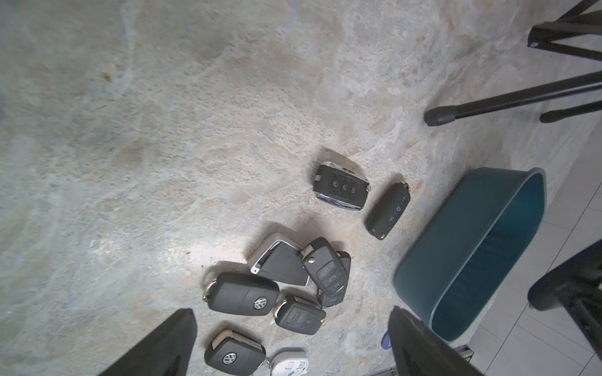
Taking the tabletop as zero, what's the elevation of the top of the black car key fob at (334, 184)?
2.1 centimetres.

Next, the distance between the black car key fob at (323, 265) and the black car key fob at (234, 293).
8.2 centimetres.

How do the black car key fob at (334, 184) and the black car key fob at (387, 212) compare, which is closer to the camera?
The black car key fob at (334, 184).

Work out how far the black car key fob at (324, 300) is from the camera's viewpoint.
23.7 centimetres.

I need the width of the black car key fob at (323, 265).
3.2 centimetres.

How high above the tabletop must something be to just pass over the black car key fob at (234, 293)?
1.7 centimetres.

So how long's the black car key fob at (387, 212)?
6.7 centimetres.

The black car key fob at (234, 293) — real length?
6.5 centimetres.

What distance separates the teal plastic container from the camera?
25.1 centimetres.

